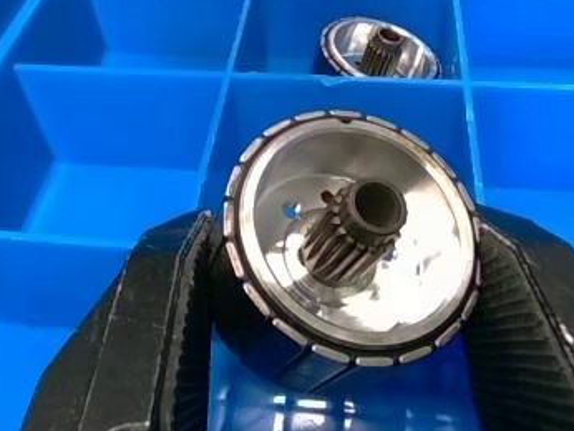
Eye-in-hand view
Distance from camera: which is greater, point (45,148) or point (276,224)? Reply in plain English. Point (45,148), it's more distant.
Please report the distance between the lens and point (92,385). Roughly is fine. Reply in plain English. Close to 6 cm.
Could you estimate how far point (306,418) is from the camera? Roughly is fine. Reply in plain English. It's 13 cm away.
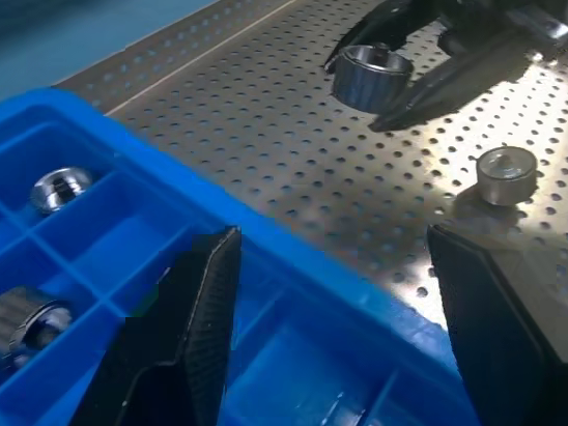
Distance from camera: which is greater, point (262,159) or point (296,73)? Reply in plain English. Point (296,73), it's more distant.
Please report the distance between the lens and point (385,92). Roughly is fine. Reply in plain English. Close to 19 cm.
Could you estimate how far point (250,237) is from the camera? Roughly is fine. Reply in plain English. It's 17 cm away.
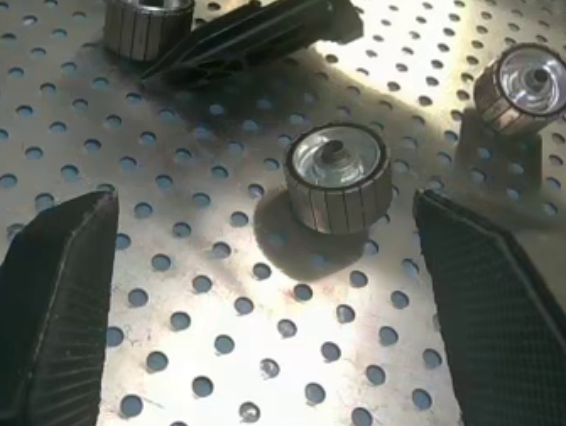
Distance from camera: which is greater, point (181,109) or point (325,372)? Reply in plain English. Point (181,109), it's more distant.
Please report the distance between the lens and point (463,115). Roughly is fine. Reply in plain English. Close to 30 cm.
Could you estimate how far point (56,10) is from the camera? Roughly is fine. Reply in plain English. It's 28 cm away.
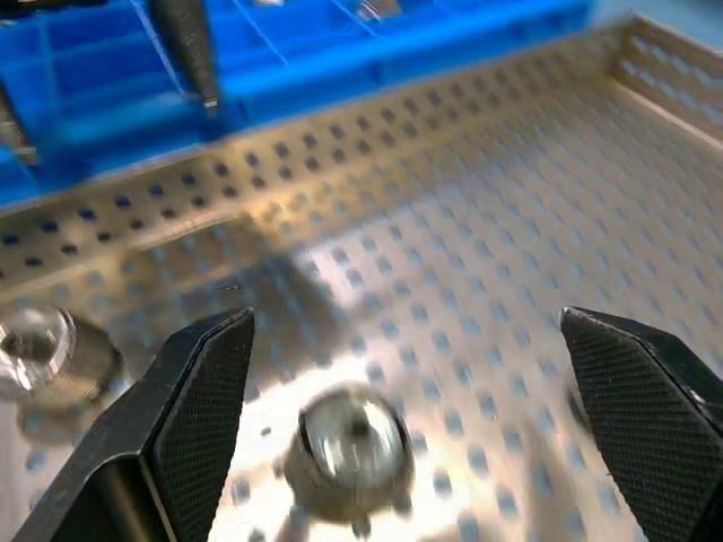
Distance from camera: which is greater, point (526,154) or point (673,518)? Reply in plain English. Point (526,154), it's more distant.
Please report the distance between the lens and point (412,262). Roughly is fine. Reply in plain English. Close to 21 cm.
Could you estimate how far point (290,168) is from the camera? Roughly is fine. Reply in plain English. It's 23 cm away.
